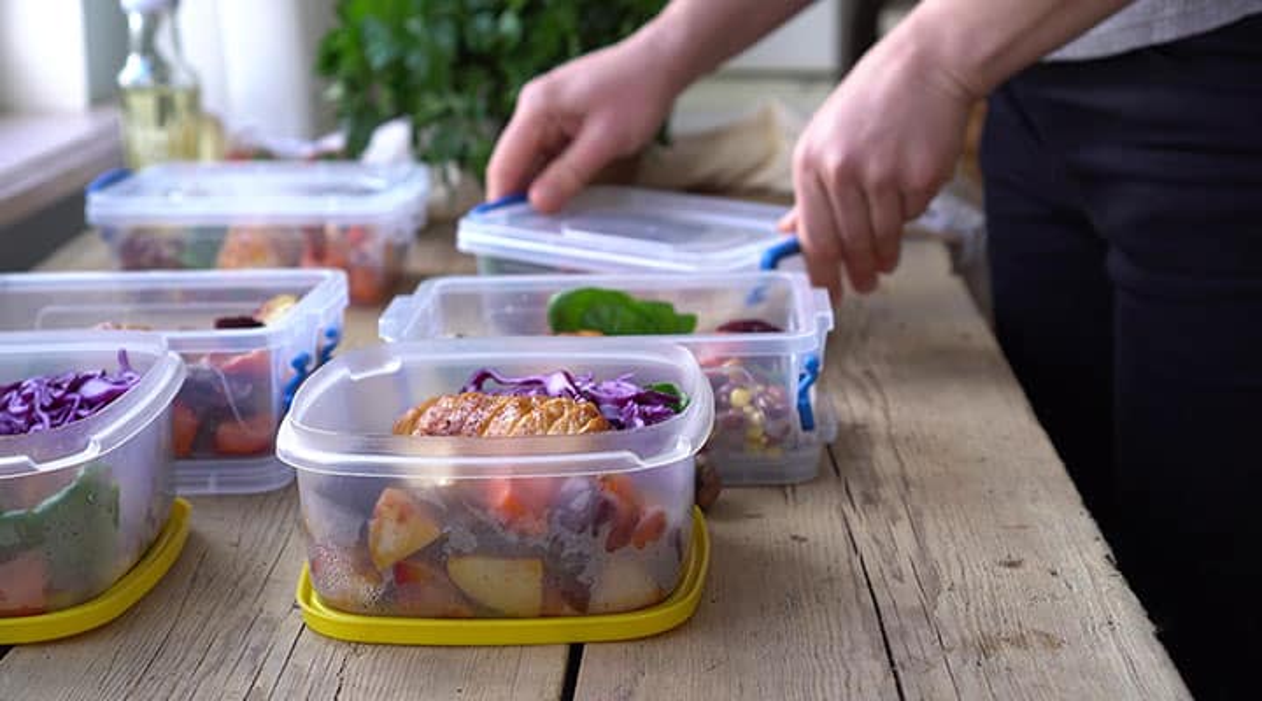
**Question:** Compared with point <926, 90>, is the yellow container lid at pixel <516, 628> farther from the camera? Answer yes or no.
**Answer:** No

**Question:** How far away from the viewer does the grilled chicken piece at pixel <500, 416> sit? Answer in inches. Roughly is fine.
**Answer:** 37 inches

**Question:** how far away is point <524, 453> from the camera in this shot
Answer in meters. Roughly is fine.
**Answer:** 0.91 meters

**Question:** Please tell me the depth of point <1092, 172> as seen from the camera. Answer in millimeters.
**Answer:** 1272 millimeters

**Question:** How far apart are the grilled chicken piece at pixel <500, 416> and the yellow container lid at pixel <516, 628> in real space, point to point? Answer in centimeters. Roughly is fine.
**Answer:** 8 centimeters

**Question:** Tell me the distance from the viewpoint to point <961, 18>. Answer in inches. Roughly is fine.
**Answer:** 46 inches

